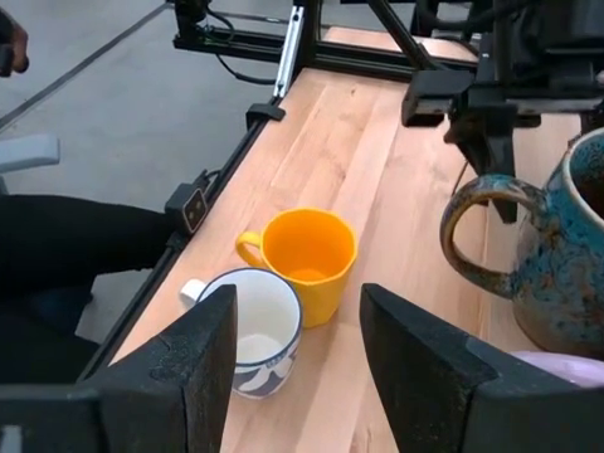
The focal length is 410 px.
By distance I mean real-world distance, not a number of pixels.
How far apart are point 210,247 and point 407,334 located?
1.402 feet

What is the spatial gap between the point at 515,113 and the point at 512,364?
0.818 feet

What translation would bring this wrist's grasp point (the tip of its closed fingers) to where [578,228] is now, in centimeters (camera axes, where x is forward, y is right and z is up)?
(7.8, 11.9, 1.8)

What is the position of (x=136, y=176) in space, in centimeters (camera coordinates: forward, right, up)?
(179.5, -75.4, 22.6)

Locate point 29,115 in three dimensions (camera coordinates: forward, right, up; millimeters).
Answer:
(2112, -1502, 616)

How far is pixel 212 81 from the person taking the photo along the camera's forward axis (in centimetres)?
233.3

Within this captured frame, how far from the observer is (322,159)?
1.967 feet

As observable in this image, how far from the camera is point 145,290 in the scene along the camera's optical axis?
0.45 m

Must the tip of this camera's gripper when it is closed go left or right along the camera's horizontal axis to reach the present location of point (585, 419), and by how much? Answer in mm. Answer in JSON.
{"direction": "right", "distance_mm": 28}

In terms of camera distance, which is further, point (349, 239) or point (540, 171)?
point (540, 171)

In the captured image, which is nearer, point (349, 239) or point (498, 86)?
point (498, 86)

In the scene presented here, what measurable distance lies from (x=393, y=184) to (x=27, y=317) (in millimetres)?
609

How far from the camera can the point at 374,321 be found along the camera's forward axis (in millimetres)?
97

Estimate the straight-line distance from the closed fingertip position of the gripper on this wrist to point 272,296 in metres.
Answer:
0.23

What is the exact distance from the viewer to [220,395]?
83 millimetres

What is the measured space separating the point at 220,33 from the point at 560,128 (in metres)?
0.63

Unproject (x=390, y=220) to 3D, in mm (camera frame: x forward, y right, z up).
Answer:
(525, 110, 7)

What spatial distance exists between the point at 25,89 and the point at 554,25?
279.7 centimetres

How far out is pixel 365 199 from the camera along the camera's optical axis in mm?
547

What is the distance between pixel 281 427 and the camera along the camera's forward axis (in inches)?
14.21

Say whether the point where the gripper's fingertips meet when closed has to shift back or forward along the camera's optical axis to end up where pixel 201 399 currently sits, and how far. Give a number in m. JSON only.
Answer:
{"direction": "back", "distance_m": 0.042}

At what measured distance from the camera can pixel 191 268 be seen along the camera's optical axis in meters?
0.47

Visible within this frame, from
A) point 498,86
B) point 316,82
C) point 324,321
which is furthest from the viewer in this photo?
point 316,82

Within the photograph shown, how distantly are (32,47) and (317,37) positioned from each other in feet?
9.15

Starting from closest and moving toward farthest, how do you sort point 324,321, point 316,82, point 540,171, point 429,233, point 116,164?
point 324,321 < point 429,233 < point 540,171 < point 316,82 < point 116,164

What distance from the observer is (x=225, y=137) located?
198.6 cm

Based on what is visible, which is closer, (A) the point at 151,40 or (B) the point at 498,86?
(B) the point at 498,86
